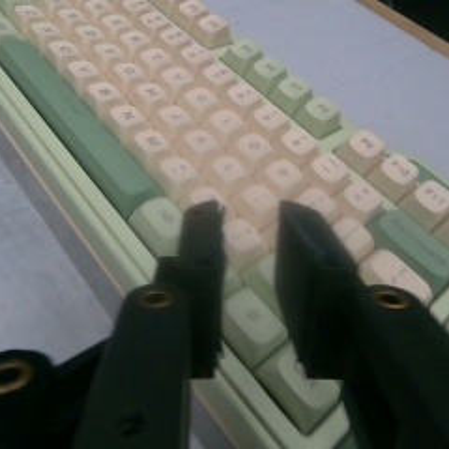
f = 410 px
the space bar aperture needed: 1.7 centimetres
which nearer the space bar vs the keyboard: The space bar
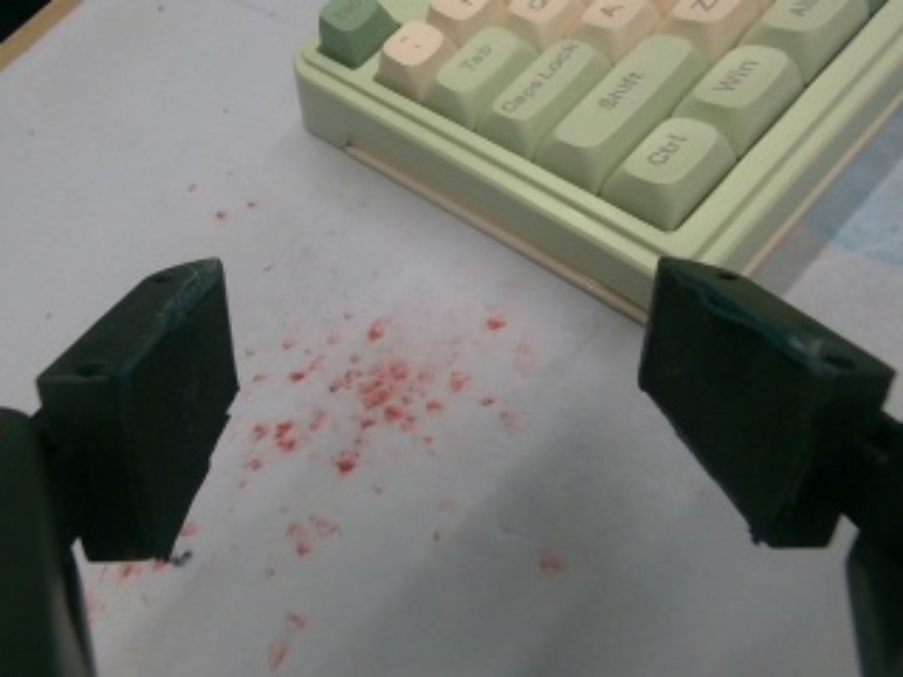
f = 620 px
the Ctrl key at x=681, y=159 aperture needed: 2.2 centimetres
